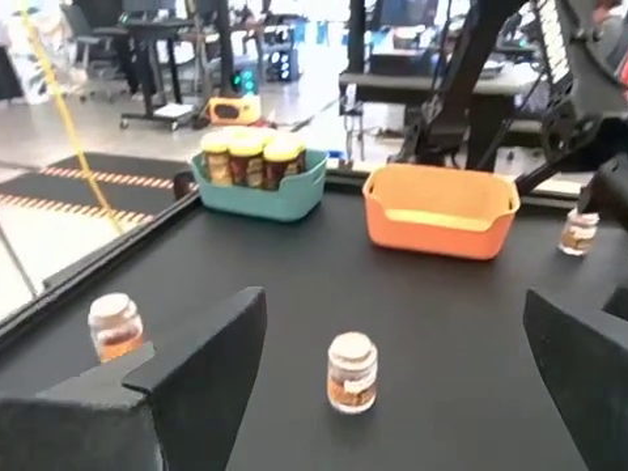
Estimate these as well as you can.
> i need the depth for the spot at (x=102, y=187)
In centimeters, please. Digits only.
303.5
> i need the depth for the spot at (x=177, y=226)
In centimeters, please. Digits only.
66.5
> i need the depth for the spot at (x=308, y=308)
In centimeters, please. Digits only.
48.3
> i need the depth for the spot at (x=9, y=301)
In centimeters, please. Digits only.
193.0
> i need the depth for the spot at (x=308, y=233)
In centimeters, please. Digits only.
63.8
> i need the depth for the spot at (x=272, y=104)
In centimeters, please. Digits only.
440.0
